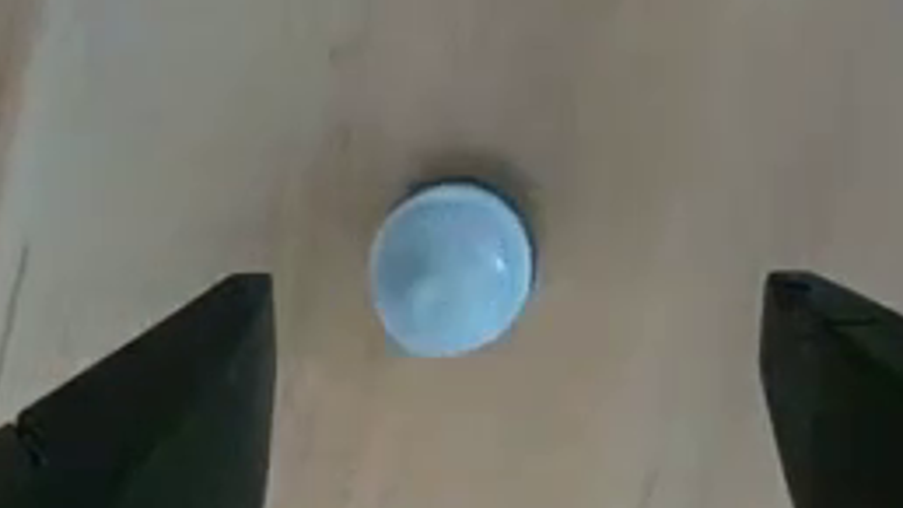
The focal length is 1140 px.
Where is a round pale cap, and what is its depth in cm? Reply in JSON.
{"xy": [453, 275], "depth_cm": 11.4}
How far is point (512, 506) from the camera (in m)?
0.156
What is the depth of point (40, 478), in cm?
6.6
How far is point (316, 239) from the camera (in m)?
0.156
